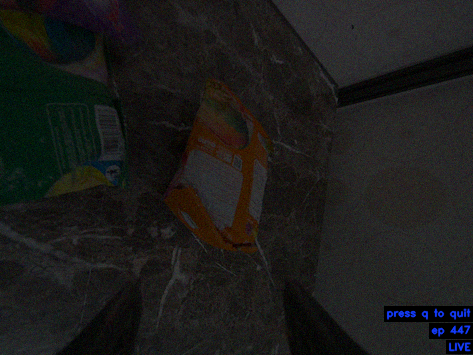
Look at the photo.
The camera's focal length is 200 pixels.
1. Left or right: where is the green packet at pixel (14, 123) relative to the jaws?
Left.
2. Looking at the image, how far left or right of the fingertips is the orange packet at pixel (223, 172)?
Right 1.2 cm.
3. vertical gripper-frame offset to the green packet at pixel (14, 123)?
Up 6.4 cm.
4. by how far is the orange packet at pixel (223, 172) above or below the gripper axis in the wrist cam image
Up 1.1 cm.
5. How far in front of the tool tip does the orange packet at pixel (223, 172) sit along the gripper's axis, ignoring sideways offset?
9.8 cm.
